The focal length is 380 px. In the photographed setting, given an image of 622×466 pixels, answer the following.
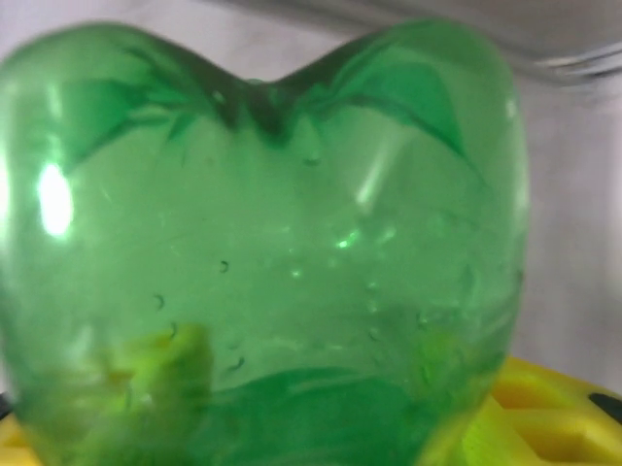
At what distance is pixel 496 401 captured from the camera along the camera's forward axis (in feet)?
0.233

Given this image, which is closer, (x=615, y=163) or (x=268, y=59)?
(x=268, y=59)

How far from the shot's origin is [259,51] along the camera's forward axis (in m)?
0.217

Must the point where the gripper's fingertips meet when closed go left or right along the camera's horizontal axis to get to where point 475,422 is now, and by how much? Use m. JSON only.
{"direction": "right", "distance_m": 0.025}

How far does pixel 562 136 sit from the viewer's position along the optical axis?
40.3 cm

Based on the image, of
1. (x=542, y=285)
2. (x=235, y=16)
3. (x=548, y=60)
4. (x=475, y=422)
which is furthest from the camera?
(x=548, y=60)

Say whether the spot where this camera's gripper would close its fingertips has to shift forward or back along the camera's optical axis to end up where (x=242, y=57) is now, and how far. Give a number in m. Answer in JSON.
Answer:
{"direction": "forward", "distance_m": 0.117}

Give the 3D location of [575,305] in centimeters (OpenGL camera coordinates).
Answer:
(30.9, -8.6, -43.7)

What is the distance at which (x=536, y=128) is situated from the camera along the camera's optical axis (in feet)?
1.233

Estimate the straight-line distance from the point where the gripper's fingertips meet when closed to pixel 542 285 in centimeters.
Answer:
38.8

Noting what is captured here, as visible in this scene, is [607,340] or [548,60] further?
[607,340]

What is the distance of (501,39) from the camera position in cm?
37.1

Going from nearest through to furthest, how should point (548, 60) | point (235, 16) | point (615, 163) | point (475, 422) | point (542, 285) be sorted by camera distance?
point (475, 422)
point (235, 16)
point (542, 285)
point (548, 60)
point (615, 163)

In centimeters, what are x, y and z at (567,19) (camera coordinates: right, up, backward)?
(27.2, 22.4, -39.8)

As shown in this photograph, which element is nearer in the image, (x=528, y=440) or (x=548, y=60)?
(x=528, y=440)

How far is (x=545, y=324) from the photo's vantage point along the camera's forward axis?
0.404 metres

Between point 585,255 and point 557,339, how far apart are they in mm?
107

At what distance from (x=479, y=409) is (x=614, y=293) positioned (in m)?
0.567

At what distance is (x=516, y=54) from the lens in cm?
37.9

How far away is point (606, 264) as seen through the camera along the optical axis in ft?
1.561

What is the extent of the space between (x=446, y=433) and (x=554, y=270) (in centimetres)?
42.4

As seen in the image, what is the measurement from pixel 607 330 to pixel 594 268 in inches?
3.78

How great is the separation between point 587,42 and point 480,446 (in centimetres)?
57.2

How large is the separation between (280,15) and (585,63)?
45.0cm

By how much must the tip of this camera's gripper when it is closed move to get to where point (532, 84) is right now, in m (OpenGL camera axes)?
(0.220, 0.175, -0.278)

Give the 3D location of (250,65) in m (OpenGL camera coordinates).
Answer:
(-0.034, 0.094, -0.215)

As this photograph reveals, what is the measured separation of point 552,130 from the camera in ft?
1.284
